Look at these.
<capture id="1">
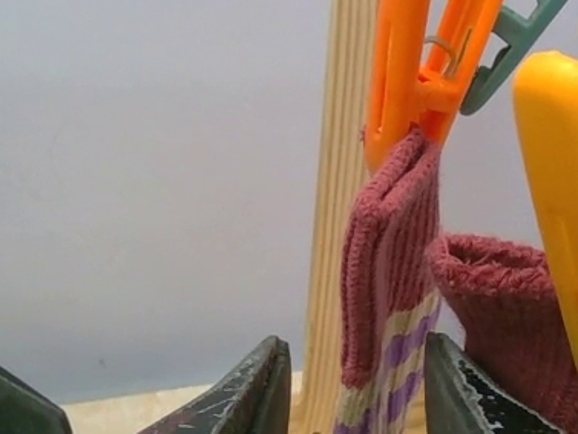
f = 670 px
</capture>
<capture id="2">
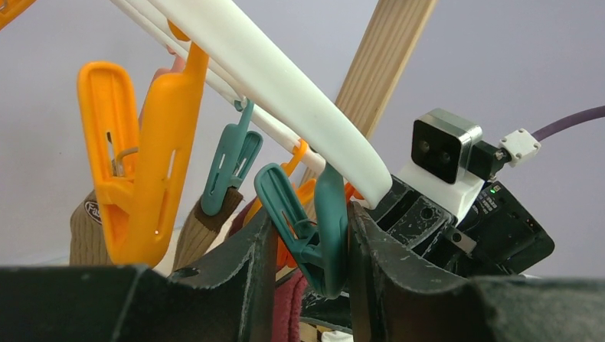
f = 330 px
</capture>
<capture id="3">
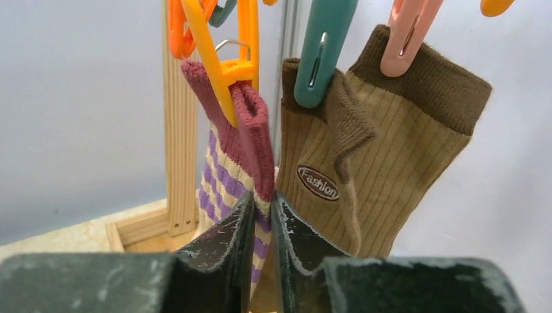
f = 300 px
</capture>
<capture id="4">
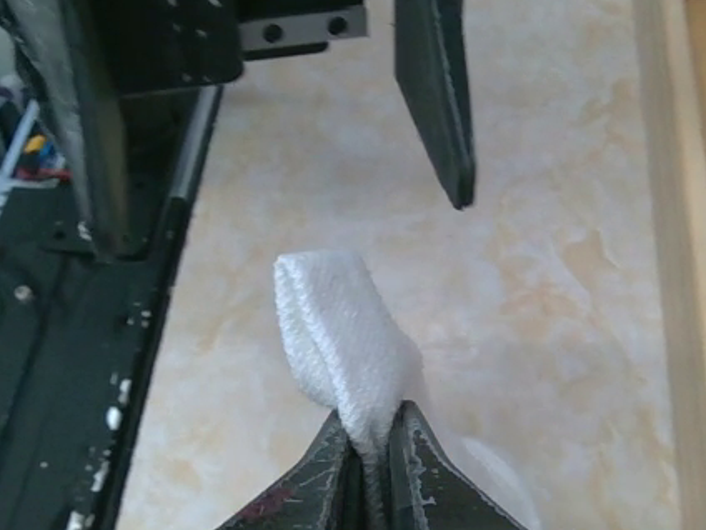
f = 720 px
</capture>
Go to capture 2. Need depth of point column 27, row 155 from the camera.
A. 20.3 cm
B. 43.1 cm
B
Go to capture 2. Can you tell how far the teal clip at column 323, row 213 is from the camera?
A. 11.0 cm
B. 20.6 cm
A
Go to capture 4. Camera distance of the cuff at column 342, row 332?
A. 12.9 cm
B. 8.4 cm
A
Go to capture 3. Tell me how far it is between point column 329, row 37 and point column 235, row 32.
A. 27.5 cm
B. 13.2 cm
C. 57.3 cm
C
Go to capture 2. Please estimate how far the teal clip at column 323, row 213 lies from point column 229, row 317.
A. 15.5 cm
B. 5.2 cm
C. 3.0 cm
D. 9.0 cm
B
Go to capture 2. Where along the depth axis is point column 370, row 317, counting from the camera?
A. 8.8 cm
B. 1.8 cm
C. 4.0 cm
A
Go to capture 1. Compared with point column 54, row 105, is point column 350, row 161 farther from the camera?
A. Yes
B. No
B
